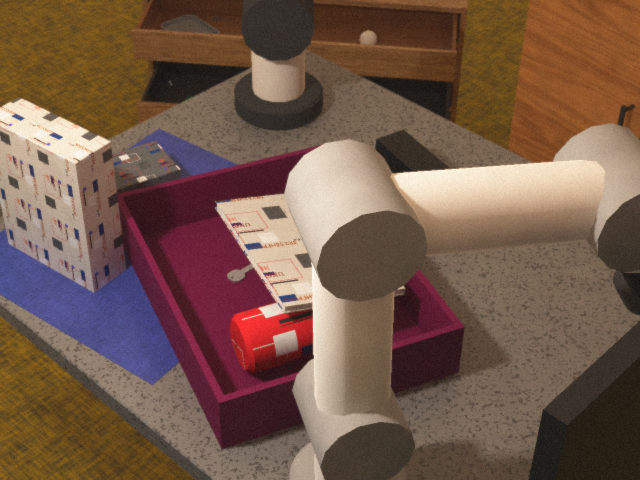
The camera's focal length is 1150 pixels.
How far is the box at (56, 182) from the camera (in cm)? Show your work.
Physical size ≈ 21.8 cm
Endpoints: (48, 112), (68, 277)
Apparent size = √((68 − 48)² + (277 − 112)²) = 166 px
Distance from the camera = focal length × physical size ÷ apparent size = 1150 × 21.8 ÷ 166 = 151.0 cm
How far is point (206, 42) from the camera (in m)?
2.724
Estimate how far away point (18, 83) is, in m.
3.428
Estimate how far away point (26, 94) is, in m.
3.382
